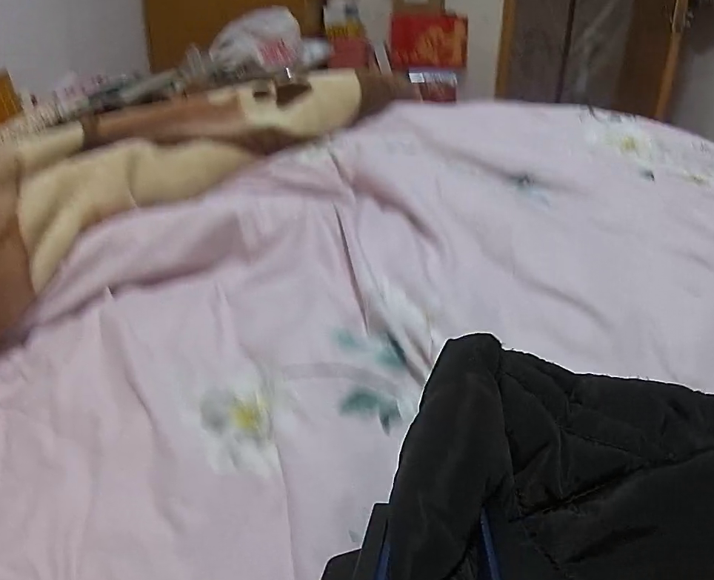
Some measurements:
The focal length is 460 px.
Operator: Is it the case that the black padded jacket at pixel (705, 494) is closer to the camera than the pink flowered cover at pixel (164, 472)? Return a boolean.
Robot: true
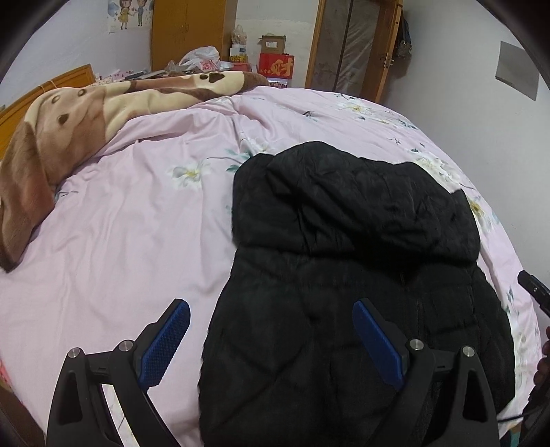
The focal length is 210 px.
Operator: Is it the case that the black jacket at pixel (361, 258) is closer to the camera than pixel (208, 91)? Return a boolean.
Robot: true
